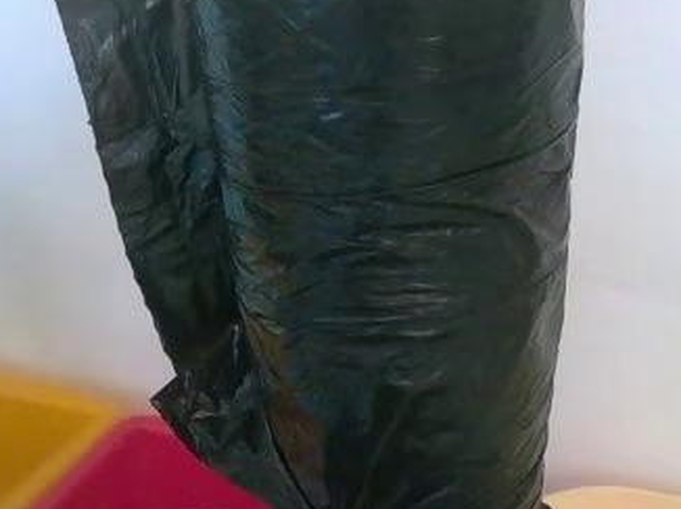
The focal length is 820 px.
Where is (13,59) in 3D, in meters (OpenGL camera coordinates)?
(-0.145, 0.086, -0.385)

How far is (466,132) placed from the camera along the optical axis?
0.319 feet

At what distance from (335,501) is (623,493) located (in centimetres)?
23.3

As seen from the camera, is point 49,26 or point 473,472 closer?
point 473,472

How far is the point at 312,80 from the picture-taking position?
94 mm

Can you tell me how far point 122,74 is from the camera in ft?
0.382

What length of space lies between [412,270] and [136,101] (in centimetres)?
4.6

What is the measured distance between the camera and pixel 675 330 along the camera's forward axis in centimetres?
30.7

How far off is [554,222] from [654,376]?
235 mm

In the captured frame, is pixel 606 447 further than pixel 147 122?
Yes

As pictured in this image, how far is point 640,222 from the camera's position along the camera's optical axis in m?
0.296

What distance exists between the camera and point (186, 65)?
11.2 centimetres

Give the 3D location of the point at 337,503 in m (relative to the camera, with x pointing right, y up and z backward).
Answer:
(-0.001, -0.039, -0.125)

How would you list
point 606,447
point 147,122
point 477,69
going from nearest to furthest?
1. point 477,69
2. point 147,122
3. point 606,447

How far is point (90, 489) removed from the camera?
34.4cm

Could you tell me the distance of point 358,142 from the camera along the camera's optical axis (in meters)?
0.097

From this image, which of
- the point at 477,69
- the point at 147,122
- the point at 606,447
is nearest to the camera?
the point at 477,69

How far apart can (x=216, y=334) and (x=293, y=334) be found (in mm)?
22

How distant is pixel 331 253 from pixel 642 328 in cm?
24.1

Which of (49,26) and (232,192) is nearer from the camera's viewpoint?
(232,192)

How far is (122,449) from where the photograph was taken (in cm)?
36.5

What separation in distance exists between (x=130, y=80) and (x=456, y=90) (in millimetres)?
47

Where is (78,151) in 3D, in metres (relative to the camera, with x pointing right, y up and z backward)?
(-0.121, 0.047, -0.394)
